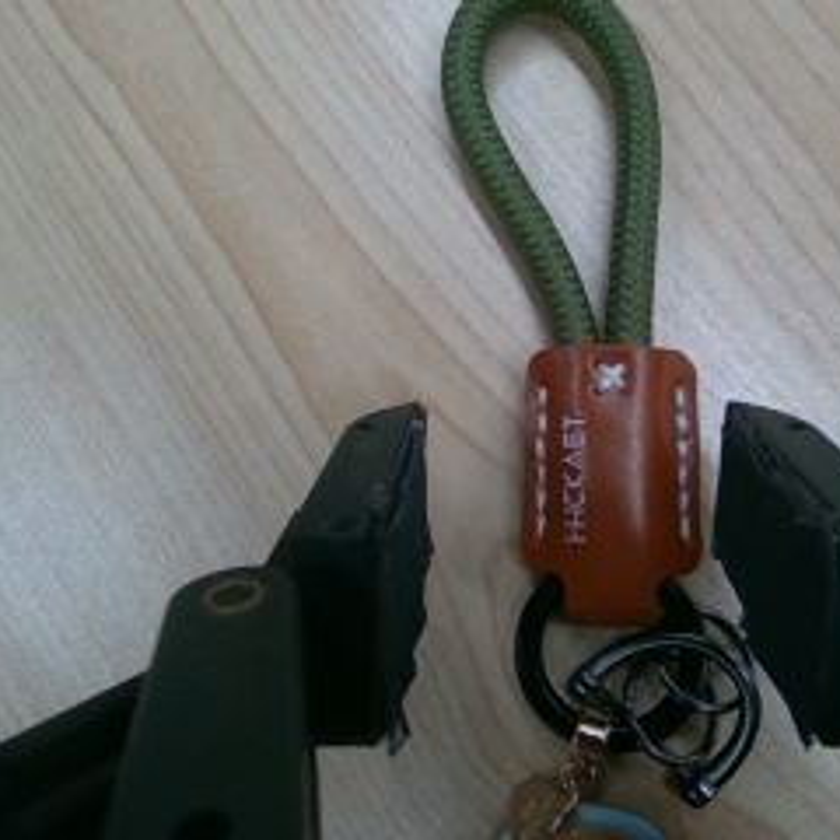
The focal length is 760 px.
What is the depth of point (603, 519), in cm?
10.7
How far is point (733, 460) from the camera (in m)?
0.104
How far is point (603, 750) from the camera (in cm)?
10.7
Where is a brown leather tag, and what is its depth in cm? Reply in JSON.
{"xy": [610, 498], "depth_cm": 10.7}
